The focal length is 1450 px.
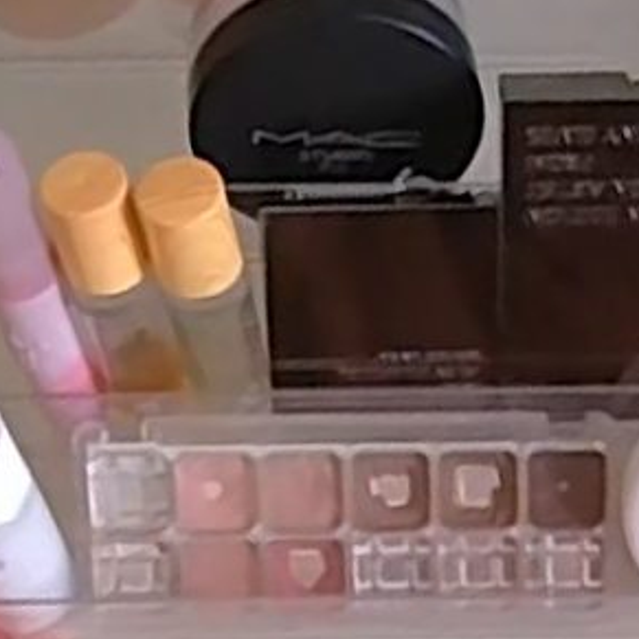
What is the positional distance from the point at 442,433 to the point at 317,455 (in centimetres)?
3.0

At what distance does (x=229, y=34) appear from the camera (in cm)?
33.1

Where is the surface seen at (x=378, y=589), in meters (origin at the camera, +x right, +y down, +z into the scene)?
(0.014, 0.066, 0.352)

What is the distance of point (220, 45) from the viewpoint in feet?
1.090

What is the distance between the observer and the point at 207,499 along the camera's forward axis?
1.154 feet

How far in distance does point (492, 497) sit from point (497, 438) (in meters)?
0.015

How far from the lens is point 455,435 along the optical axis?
13.61 inches

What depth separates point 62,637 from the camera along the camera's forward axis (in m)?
0.360

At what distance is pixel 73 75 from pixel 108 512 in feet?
0.399

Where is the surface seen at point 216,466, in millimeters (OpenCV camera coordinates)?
(-25, 36, 351)

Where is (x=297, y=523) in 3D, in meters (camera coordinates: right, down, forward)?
(-0.005, 0.049, 0.350)

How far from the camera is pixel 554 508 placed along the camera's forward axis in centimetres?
34.6

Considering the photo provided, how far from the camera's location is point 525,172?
0.321 meters

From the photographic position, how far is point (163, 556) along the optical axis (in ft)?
1.164

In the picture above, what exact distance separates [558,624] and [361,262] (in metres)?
0.309

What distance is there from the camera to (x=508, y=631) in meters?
0.351
